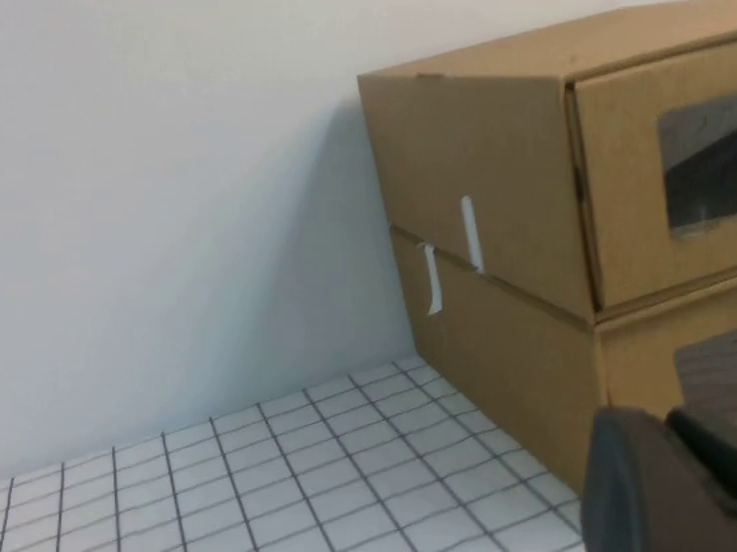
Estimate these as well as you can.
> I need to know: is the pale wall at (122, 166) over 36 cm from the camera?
Yes.
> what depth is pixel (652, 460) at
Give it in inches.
3.8
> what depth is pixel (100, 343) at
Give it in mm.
701
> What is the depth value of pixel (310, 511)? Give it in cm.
58.6
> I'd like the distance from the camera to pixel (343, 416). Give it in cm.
71.6
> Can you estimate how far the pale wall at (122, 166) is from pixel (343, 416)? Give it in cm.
28.7
